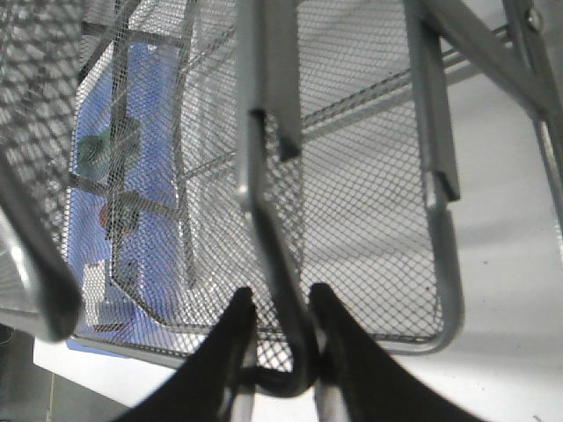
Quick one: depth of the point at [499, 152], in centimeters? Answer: ~17.7 cm
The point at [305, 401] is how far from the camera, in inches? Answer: ~9.7 in
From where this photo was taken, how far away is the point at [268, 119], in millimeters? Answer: ~78 mm
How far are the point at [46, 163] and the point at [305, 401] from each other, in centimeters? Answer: ~19.9 cm
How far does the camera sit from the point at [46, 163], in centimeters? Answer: ~10.9 cm
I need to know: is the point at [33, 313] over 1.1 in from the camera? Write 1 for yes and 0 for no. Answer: 1
